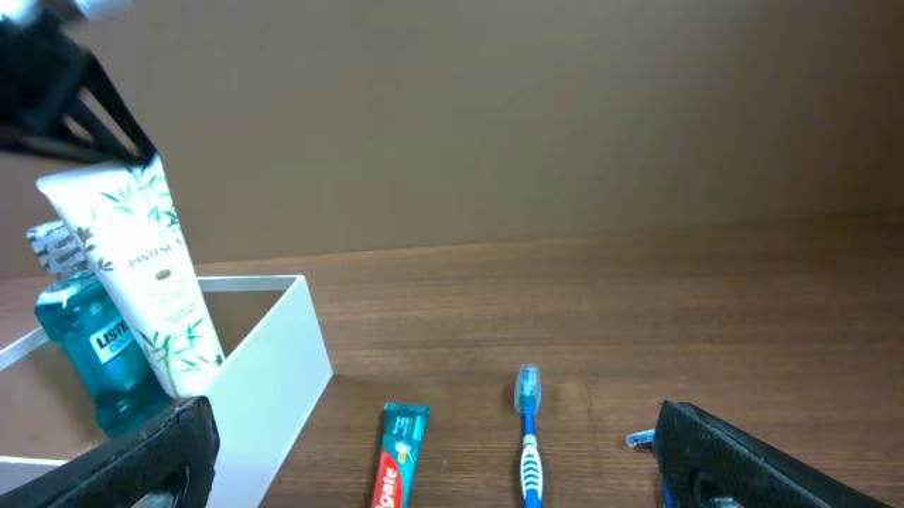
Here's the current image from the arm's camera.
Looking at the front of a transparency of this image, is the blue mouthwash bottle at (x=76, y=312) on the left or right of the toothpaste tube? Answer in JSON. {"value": "left"}
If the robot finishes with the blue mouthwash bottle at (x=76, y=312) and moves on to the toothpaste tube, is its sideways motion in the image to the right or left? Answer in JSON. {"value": "right"}
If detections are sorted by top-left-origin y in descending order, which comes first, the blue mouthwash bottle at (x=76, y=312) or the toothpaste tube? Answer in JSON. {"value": "the toothpaste tube"}
